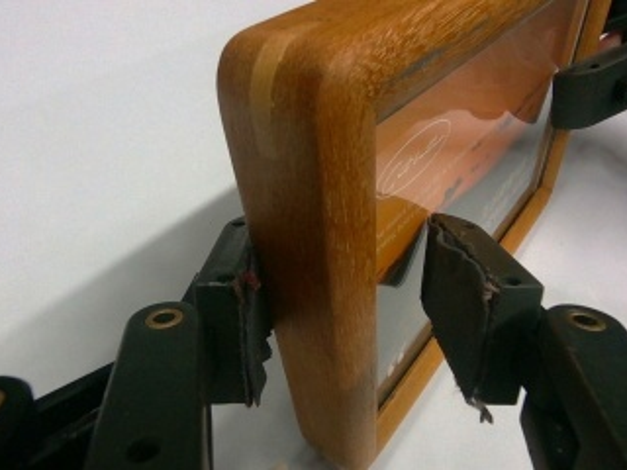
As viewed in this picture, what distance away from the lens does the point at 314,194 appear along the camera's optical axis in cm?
6.2

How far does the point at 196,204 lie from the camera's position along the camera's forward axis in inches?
7.00

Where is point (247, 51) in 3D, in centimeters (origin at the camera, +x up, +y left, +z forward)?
(2.6, 0.9, 6.0)

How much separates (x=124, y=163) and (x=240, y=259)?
13.0cm

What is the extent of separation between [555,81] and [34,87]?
0.224 metres

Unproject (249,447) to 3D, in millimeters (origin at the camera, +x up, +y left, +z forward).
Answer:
(-65, 20, 130)

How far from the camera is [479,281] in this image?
74 mm

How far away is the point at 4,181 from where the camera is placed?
165 millimetres

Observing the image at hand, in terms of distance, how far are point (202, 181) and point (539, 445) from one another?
0.157m

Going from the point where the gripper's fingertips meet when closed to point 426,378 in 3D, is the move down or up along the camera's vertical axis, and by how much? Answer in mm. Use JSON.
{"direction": "down", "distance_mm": 47}

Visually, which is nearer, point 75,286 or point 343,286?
point 343,286

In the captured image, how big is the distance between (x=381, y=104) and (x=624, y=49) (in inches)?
5.41

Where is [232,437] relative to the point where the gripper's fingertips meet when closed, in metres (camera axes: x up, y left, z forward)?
(-0.060, 0.034, 0.018)

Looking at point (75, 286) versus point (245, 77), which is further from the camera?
point (75, 286)

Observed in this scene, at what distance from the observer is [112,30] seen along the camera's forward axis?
23.4 centimetres

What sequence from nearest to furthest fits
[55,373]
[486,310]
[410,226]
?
1. [486,310]
2. [410,226]
3. [55,373]

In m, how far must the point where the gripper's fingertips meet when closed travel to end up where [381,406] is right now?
0.046

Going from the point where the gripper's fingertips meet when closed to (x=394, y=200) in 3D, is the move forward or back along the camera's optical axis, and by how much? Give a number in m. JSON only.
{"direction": "back", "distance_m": 0.027}

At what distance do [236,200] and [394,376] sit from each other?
0.101 meters

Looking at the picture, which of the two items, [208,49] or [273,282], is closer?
[273,282]

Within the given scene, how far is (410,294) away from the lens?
0.106 m

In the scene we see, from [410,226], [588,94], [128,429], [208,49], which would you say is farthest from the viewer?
[208,49]

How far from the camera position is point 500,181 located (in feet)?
0.518

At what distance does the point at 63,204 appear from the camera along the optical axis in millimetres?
164

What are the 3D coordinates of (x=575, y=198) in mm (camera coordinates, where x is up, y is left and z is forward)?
(20, -143, 233)

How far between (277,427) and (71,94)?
0.578ft

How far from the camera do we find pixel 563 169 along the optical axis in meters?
0.246
